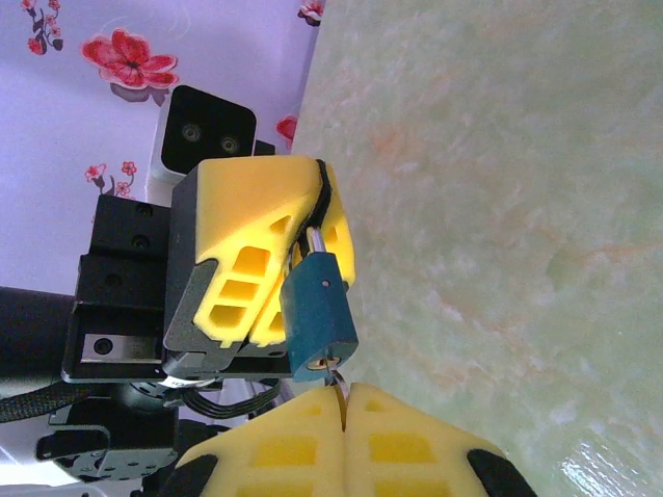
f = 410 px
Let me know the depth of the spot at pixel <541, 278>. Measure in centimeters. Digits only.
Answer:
19.8
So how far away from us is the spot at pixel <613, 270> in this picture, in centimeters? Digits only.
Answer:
16.8
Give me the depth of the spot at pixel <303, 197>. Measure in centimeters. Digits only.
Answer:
10.6
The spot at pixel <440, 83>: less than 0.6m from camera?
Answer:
yep
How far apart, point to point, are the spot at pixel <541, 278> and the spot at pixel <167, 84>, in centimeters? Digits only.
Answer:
56.5
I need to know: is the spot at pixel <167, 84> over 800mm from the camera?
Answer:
nope
